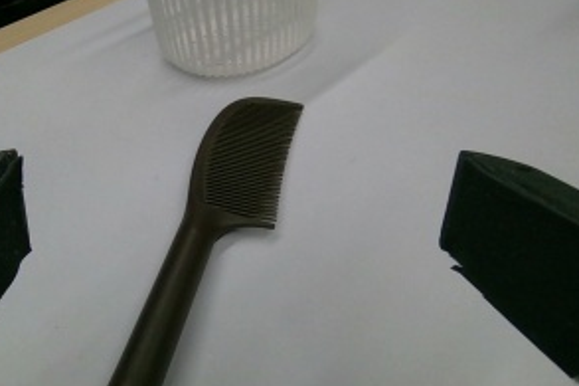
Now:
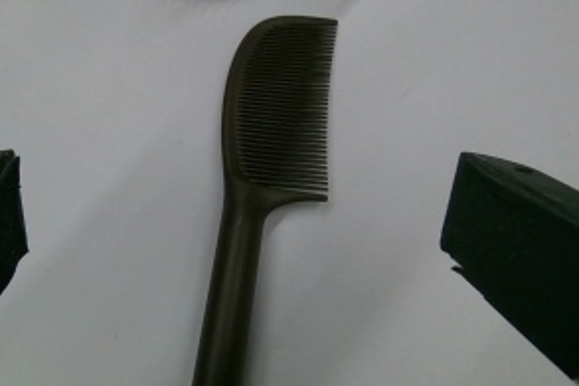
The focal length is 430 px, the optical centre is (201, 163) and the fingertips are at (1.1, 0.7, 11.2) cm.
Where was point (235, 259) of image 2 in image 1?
[183, 263]
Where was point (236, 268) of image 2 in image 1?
[182, 271]
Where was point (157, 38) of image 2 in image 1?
[154, 104]
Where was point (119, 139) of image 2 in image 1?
[103, 170]
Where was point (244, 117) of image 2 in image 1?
[213, 160]
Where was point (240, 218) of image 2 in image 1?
[194, 230]
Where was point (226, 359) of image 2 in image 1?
[153, 354]
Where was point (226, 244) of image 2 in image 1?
[177, 251]
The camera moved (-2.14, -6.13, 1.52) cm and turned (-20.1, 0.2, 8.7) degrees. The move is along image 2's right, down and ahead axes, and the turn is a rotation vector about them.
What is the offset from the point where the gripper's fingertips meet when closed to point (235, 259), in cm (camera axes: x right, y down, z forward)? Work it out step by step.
Match in image 1: (183, 263)
Lens distortion: small
Corrected for the turn = (183, 263) rotated by (20.1, -0.2, -8.7) degrees = (185, 112)
Parallax in y = 112 - 259 = -147 px
Pixels from centre = 112 - 163 = -51 px
Depth = (focal length * move down - pixels from centre * move ahead) / parallax = (430 * (-6.13) - (-51) * 1.52) / (-147) = (-2635.9 - (-77.52)) / (-147) = -2558.38 / (-147) = 17.4 cm
Right of the camera = (x - centre x) * depth / focal length = (235 - 201) * 17.4 / 430 = 1.4 cm
Down from the camera = (y - centre y) * depth / focal length = (259 - 163) * 17.4 / 430 = 3.9 cm
From the fingertips = (right, down, depth) - fingertips = (1.4, 3.9, 17.4) - (1.1, 0.7, 11.2) = (0.3, 3.2, 6.2) cm
Between the fingers? no
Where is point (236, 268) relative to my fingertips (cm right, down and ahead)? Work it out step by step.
Match in image 1: (182, 271)
Lens distortion: small
Corrected for the turn = (182, 271) rotated by (20.1, -0.2, -8.7) degrees = (186, 120)
Parallax in y = 120 - 268 = -148 px
Pixels from centre = 120 - 163 = -43 px
Depth = (focal length * move down - pixels from centre * move ahead) / parallax = (430 * (-6.13) - (-43) * 1.52) / (-148) = (-2635.9 - (-65.36)) / (-148) = -2570.54 / (-148) = 17.4 cm
Right of the camera = (x - centre x) * depth / focal length = (236 - 201) * 17.4 / 430 = 1.4 cm
Down from the camera = (y - centre y) * depth / focal length = (268 - 163) * 17.4 / 430 = 4.2 cm
From the fingertips = (right, down, depth) - fingertips = (1.4, 4.2, 17.4) - (1.1, 0.7, 11.2) = (0.3, 3.5, 6.2) cm
Between the fingers? no
